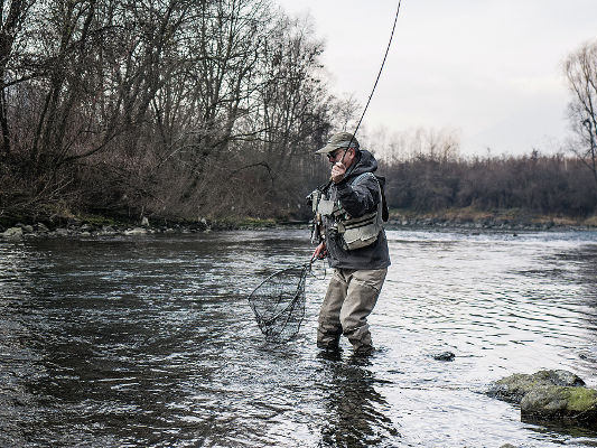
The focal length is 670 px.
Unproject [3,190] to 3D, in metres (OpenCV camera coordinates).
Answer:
(-8.64, -0.97, 19.57)

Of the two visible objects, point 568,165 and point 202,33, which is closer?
point 202,33

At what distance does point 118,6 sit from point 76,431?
19385 millimetres

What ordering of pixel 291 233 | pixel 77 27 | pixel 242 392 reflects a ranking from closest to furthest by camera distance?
pixel 242 392 < pixel 77 27 < pixel 291 233

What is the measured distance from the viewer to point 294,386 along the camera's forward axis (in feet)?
16.4

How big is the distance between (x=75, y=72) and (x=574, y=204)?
47.2m

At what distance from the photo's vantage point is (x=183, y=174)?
97.9ft

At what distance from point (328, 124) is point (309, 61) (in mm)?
4481

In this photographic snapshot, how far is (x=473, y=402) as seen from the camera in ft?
15.8

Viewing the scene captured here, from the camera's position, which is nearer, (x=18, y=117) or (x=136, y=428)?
(x=136, y=428)

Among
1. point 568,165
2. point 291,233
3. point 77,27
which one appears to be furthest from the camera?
point 568,165

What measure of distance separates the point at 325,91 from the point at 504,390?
45.5 m

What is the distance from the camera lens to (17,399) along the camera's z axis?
438cm

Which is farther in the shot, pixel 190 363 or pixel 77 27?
pixel 77 27

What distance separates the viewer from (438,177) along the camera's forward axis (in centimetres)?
7240

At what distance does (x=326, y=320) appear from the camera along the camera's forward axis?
20.8ft

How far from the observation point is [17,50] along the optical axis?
1679 cm

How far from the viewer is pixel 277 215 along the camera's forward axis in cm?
4274

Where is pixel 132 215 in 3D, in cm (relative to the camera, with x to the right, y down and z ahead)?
(-652, -33, 2629)

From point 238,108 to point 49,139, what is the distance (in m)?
14.5

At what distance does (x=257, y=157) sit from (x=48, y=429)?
39.1 m

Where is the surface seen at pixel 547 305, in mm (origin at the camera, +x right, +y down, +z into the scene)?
(3666, 1197, 9889)

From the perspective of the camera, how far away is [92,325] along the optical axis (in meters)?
7.04
